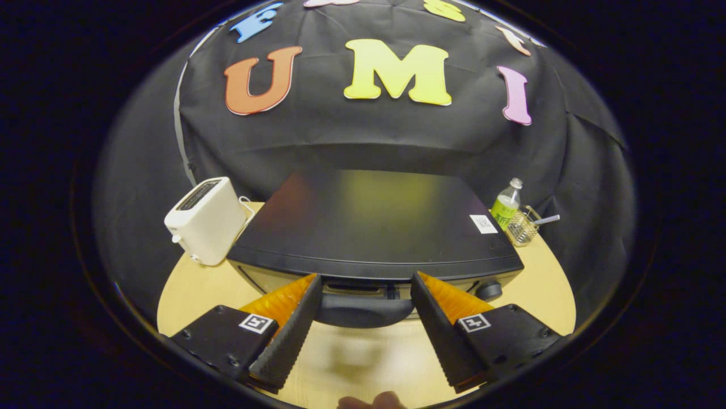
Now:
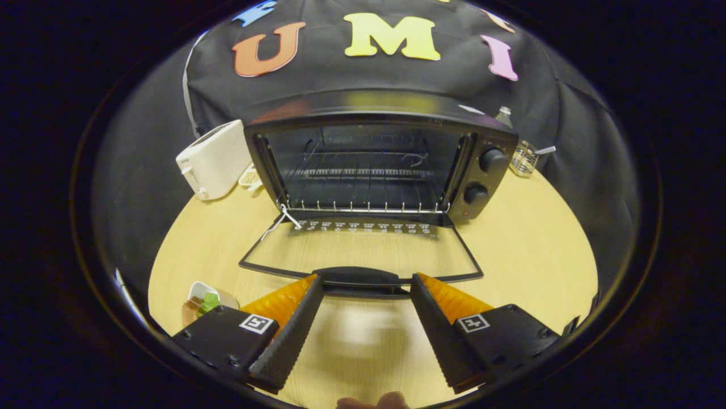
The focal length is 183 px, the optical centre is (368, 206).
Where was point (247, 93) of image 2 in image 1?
[237, 135]
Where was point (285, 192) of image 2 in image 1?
hidden
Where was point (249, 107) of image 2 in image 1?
[240, 153]
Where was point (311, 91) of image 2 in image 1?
[305, 142]
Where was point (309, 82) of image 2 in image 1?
[304, 130]
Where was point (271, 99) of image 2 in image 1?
[263, 146]
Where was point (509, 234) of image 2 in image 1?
hidden
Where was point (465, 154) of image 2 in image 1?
hidden
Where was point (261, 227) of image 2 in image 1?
hidden
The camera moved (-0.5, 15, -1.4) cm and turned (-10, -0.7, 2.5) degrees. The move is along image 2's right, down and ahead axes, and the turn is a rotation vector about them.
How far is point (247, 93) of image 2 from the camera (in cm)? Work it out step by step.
Match in image 1: (237, 135)
Lens distortion: too large to triangulate
Estimated depth ≈ 43.3 cm
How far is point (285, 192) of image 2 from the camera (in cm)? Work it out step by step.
Match in image 1: hidden, so can't triangulate
Estimated depth ≈ 26.5 cm
